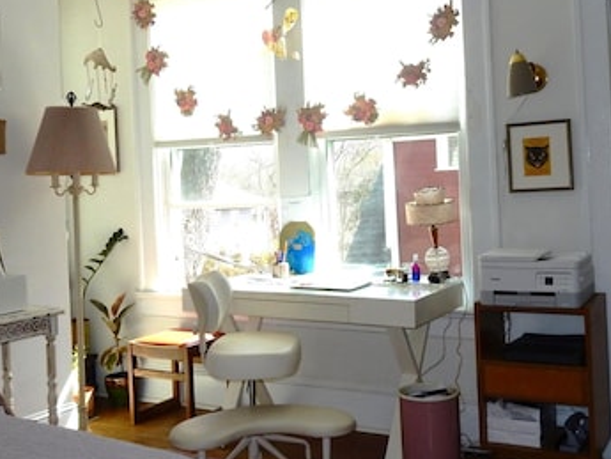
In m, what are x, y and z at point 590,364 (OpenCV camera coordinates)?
(1.13, 0.53, 3.37)

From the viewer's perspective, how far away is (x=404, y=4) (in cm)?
414

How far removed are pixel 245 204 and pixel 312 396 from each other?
3.67 ft

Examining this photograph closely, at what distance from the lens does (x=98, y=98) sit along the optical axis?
5.16 metres

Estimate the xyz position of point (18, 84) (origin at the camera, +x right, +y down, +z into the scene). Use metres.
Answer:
(-1.41, -0.72, 4.09)

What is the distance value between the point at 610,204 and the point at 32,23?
2891 mm

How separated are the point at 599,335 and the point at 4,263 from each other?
274cm

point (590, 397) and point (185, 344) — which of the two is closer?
point (590, 397)

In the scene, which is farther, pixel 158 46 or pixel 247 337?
pixel 158 46

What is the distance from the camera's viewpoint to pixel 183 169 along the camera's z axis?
4982 mm

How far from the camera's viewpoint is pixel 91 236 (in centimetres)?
531

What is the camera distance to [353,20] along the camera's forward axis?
4286mm

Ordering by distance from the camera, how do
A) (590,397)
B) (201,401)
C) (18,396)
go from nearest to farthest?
(590,397) < (18,396) < (201,401)

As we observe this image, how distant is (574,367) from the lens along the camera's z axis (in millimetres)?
3376

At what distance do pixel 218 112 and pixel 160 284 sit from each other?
43.5 inches

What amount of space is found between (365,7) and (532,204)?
51.9 inches

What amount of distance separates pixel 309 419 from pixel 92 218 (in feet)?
8.07

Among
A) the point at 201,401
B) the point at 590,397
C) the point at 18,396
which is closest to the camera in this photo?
the point at 590,397

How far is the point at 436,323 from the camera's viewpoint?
4105 millimetres

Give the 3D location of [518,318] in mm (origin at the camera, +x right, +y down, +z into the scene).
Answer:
(983, 407, 3907)

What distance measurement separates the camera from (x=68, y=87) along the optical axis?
5283mm

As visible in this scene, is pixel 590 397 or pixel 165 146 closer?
pixel 590 397

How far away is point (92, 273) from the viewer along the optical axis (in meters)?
5.25
